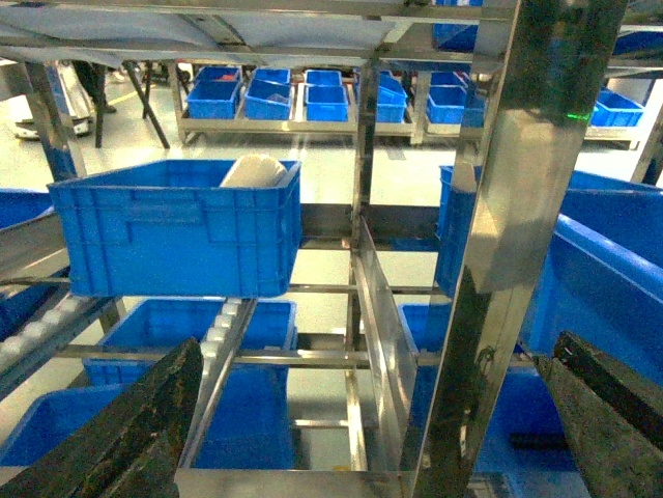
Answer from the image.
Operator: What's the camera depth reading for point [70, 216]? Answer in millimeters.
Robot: It's roughly 563mm from the lens.
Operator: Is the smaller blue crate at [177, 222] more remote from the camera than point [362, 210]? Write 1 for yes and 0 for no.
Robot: 0
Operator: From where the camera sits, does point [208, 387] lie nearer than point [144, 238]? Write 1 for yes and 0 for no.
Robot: 1
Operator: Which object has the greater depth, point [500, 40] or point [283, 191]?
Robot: Point [283, 191], I'd say.
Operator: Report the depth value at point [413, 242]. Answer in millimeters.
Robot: About 969mm from the camera.
